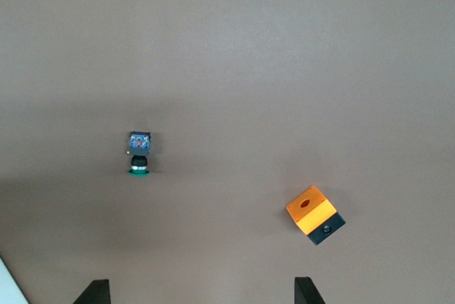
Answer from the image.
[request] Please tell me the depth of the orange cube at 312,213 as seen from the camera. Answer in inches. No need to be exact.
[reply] 22 in
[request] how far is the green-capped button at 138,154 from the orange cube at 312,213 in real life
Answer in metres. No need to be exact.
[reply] 0.33 m
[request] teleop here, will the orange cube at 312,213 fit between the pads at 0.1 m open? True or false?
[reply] True
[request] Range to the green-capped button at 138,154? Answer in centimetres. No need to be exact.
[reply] 56 cm
